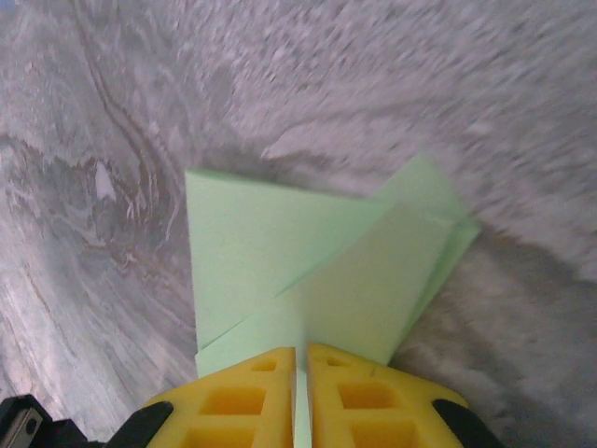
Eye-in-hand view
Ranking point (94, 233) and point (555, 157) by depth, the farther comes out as point (94, 233).
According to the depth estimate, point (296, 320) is 9 centimeters from the camera.
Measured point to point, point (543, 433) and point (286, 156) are 7 centimeters apart.
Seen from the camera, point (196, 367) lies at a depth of 14 centimeters.
